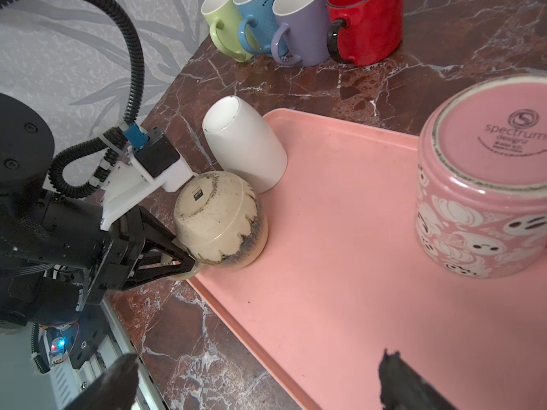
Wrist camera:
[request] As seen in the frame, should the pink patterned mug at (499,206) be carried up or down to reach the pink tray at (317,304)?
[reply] Down.
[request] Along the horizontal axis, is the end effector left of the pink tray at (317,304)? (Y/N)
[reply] Y.
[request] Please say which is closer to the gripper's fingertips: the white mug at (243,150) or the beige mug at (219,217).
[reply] The beige mug.
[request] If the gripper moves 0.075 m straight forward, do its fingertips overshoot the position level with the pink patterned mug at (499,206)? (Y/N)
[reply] Y.
